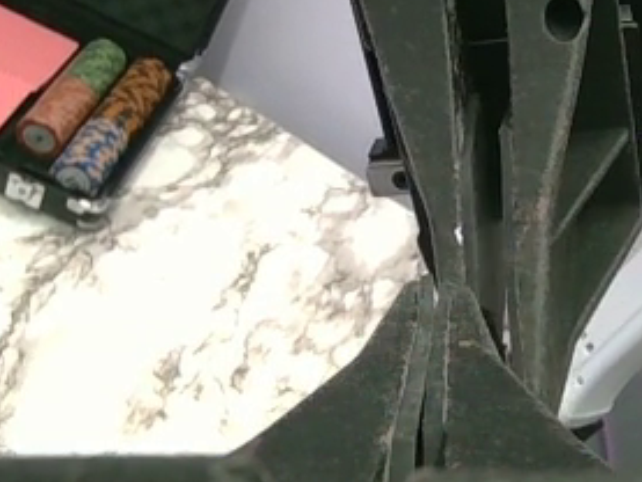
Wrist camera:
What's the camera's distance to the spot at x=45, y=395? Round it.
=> Roughly 0.69 meters.
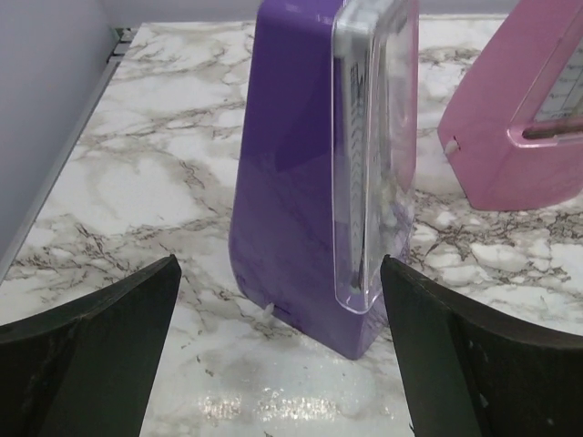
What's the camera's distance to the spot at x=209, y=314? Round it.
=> Roughly 0.26 meters.
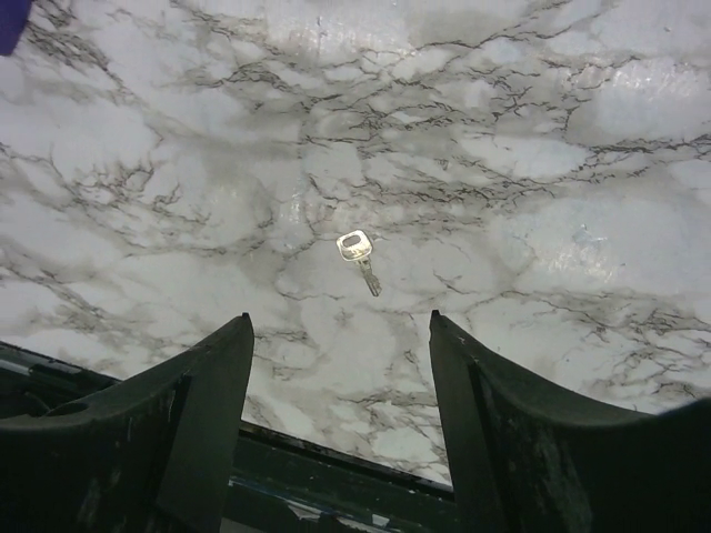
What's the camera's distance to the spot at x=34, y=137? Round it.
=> Roughly 0.35 meters.
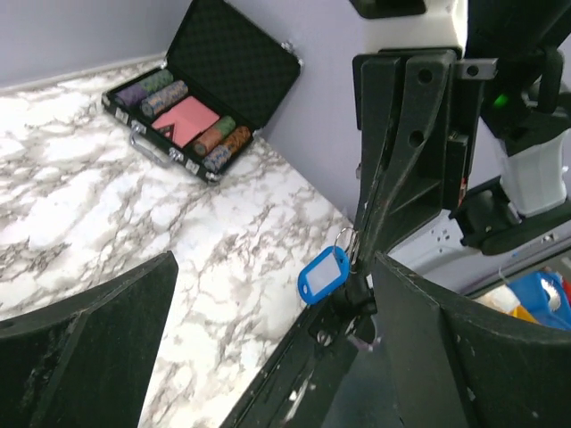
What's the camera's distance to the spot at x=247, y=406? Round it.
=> Roughly 0.57 meters.
